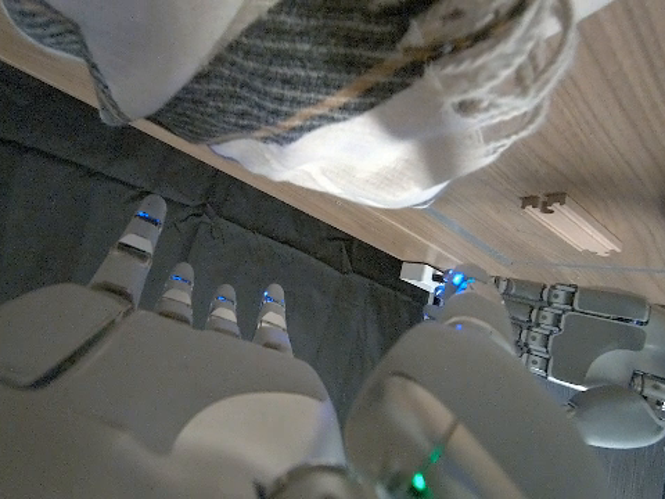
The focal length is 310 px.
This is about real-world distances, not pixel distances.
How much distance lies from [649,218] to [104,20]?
1.558 ft

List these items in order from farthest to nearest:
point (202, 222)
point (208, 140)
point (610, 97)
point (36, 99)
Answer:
point (202, 222), point (36, 99), point (610, 97), point (208, 140)

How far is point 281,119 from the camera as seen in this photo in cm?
11.7

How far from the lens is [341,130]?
121 millimetres

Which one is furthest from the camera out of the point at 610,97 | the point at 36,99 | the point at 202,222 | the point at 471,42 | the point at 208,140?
the point at 202,222

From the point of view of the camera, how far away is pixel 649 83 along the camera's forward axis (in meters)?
0.213

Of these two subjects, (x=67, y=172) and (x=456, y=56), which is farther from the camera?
(x=67, y=172)

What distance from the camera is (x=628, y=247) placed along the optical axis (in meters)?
0.450

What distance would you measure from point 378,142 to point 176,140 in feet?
1.417

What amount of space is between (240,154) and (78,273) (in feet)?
1.687

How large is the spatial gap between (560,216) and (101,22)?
43.6cm

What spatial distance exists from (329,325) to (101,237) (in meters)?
0.570

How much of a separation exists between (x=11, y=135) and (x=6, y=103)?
0.042 metres

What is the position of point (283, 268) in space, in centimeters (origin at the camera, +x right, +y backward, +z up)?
(-12.3, -72.7, -4.2)

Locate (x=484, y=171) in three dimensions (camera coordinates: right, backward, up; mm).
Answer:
(150, -345, 73)

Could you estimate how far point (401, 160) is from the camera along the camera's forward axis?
154 mm

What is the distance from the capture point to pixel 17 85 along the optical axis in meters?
0.396

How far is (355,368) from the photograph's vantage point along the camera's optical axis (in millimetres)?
929

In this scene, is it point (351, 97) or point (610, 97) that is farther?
point (610, 97)

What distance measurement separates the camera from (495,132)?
128 mm

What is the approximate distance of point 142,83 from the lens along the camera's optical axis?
0.374 feet

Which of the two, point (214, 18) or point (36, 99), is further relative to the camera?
point (36, 99)

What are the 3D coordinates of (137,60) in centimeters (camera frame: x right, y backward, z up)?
(-7.3, -10.6, 6.6)
